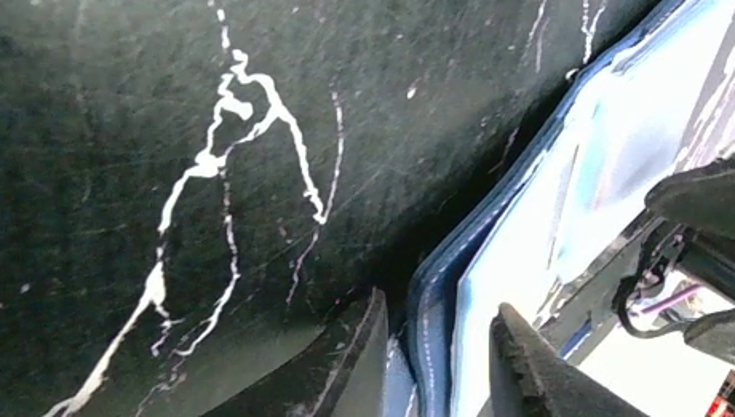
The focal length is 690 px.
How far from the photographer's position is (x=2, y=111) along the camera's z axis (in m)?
0.068

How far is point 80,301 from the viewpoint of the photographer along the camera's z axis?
88mm

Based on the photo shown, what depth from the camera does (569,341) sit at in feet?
1.314

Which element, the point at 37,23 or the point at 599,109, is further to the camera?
the point at 599,109

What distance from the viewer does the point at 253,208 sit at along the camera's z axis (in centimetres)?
10.4

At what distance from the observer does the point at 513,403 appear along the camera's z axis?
0.098 meters

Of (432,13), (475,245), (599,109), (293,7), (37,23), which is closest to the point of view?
(37,23)

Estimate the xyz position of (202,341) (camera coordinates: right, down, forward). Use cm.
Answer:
(-2.6, 2.1, 11.3)

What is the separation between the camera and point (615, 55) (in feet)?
0.580

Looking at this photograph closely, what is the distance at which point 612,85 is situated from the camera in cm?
18.0

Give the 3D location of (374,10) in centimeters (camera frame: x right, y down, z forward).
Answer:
(0.1, -2.8, 9.9)

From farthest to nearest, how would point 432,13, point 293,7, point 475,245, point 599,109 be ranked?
1. point 599,109
2. point 475,245
3. point 432,13
4. point 293,7

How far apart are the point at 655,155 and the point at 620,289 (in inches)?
8.20

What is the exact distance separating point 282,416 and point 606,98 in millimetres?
135

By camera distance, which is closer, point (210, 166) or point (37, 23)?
point (37, 23)

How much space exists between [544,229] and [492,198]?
0.039m

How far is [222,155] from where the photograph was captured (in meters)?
0.093

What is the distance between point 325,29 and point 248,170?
0.072 feet

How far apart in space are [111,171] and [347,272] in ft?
0.207

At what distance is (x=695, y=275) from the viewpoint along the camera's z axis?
0.492 meters

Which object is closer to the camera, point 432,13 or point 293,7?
point 293,7

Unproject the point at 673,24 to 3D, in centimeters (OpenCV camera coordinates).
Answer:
(8.7, -5.3, 19.0)

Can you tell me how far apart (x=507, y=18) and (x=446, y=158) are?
3.1 cm
